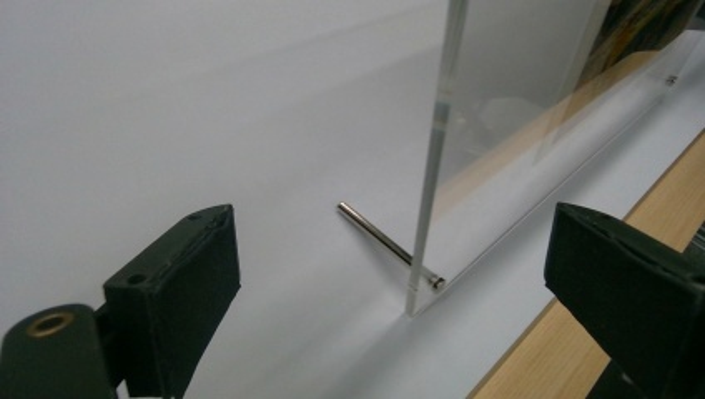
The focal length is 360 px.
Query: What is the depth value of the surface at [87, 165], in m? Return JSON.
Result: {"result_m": 0.203}
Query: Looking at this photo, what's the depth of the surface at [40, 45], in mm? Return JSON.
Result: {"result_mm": 265}
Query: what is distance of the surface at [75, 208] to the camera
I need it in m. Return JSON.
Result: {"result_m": 0.185}
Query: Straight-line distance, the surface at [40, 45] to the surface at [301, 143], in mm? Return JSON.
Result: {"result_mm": 215}
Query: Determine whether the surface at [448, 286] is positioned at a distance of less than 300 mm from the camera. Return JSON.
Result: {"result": true}
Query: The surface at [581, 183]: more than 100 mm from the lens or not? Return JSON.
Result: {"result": true}
